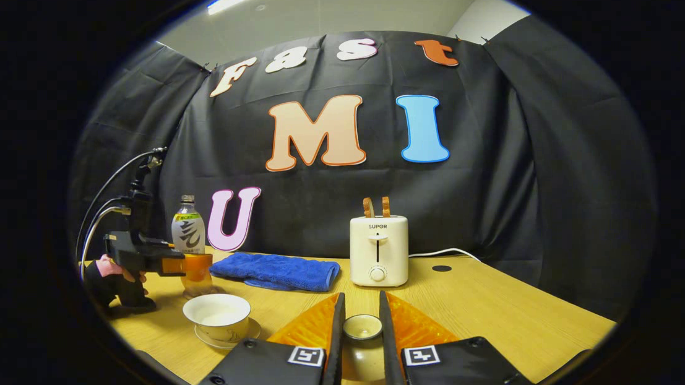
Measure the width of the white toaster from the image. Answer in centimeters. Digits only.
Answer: 12.7
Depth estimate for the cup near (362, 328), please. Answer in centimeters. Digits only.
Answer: 10.8
